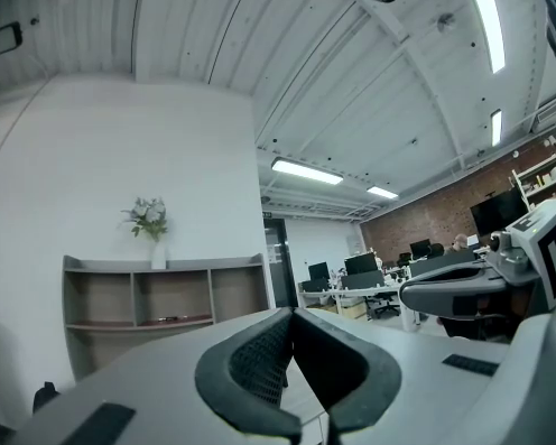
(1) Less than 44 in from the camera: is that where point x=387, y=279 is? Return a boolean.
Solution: false
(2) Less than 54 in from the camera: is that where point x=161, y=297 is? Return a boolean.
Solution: true
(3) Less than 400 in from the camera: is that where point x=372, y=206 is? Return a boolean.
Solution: true
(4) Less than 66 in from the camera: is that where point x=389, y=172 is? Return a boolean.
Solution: false
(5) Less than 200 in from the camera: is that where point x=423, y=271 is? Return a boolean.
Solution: true
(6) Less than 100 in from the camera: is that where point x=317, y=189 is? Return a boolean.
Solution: false
